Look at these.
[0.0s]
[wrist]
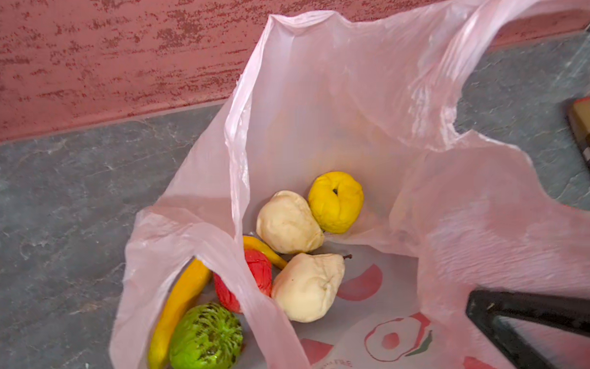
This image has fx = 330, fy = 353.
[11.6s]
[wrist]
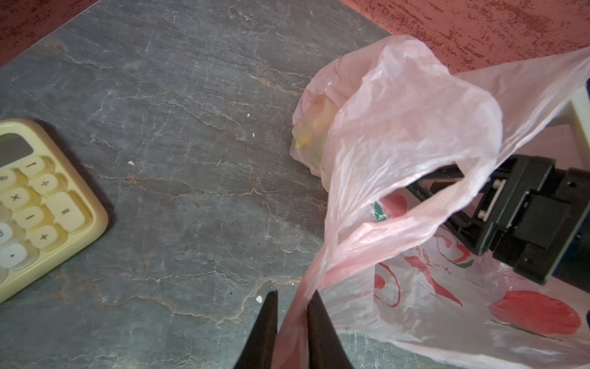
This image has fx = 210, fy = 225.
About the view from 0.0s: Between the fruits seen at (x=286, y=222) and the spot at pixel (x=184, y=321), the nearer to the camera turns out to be the spot at pixel (x=184, y=321).
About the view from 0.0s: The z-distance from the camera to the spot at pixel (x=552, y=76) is 24.1 inches.
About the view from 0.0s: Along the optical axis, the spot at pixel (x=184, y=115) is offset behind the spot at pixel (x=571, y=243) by 16.1 inches.
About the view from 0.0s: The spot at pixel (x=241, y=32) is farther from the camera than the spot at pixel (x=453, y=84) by 14.9 inches.
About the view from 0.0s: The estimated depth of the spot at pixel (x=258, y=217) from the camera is 16.0 inches.
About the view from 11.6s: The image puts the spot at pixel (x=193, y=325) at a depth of 7.5 inches.
